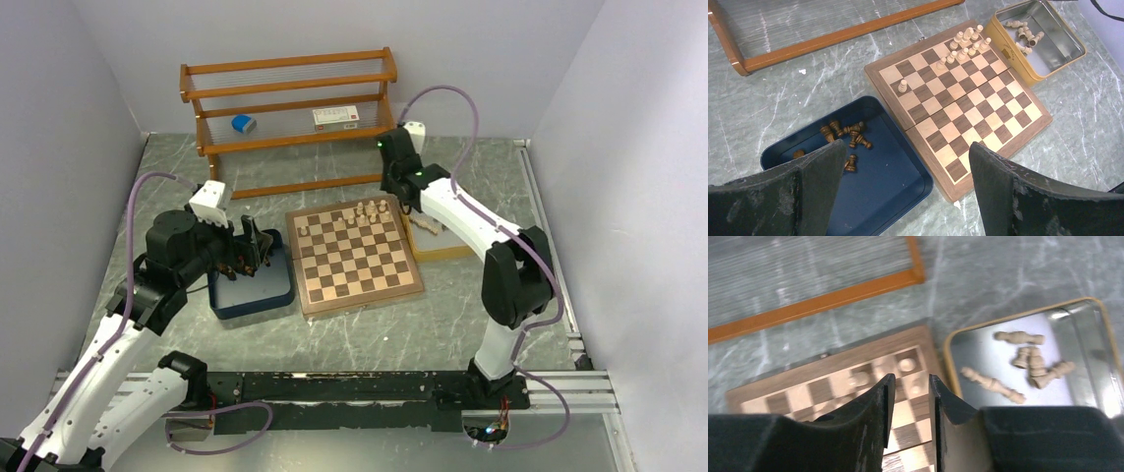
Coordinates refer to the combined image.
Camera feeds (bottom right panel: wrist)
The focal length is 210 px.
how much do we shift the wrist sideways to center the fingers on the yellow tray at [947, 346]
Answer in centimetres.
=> right: 3.6cm
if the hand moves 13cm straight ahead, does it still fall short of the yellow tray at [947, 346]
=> nope
